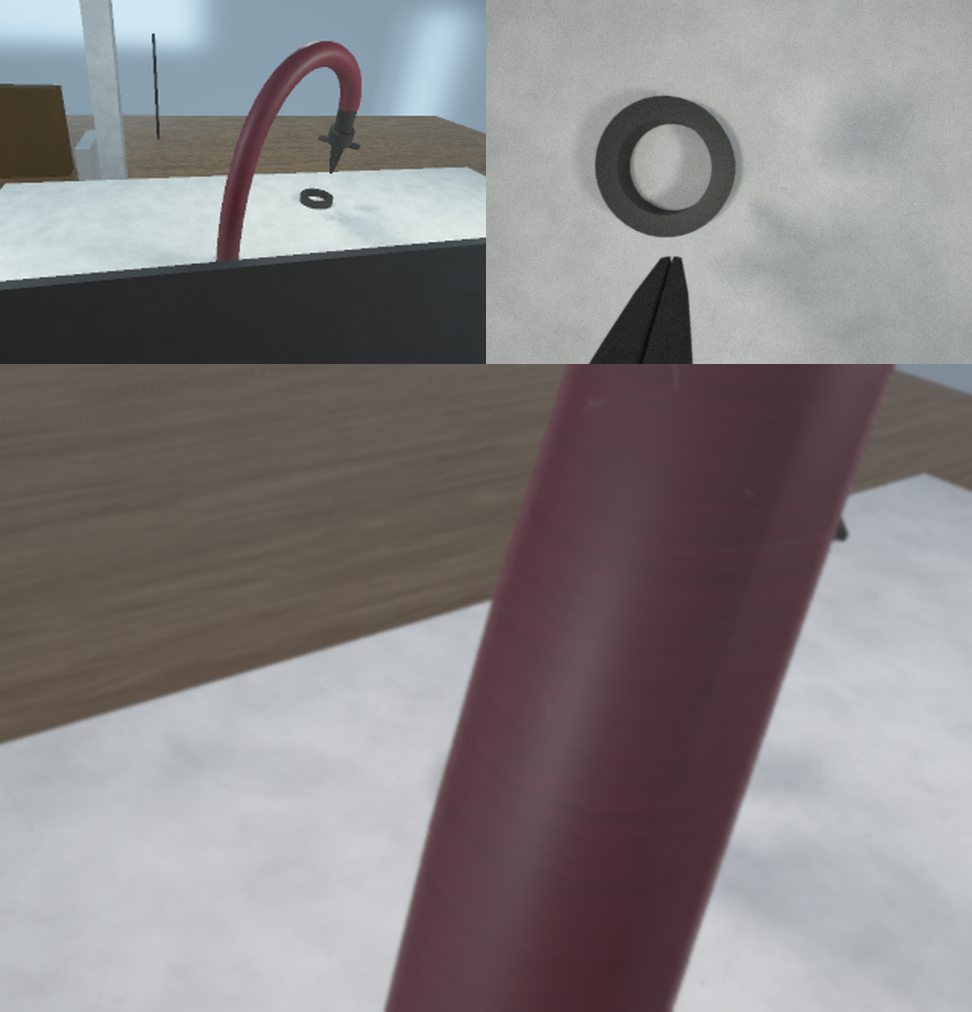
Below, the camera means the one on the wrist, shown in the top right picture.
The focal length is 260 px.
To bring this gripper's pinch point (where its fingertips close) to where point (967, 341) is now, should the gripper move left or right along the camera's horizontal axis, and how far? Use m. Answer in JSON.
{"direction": "right", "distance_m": 0.226}

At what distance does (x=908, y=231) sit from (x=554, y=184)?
0.31 meters

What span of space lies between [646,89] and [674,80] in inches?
1.00

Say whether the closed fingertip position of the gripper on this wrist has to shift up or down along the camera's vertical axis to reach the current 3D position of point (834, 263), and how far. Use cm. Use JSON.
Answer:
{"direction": "down", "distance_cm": 4.0}

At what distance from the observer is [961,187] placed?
21.4cm

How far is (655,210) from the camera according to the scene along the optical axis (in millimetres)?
215

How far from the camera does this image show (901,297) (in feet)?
0.73

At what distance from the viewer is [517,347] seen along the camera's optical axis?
9.67 inches

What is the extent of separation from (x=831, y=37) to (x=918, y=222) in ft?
0.56

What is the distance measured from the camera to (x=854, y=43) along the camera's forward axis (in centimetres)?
21.2

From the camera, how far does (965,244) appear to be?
8.50 inches

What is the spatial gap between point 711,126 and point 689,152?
37mm

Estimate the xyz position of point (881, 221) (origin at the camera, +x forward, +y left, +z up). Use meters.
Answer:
(0.219, -0.130, -0.033)

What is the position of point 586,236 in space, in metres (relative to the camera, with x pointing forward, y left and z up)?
(0.235, 0.130, -0.050)

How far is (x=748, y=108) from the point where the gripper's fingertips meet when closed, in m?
0.16

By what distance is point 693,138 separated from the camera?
0.22 metres

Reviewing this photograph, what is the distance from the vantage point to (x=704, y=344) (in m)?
0.23

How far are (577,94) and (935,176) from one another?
0.32m

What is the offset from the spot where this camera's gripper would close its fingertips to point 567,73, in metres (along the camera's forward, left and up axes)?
(0.129, 0.122, 0.128)

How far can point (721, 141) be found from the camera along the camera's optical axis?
19.9 centimetres

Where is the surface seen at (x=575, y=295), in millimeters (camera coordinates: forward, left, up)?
(239, 142, -106)

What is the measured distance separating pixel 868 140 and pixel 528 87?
0.30 metres
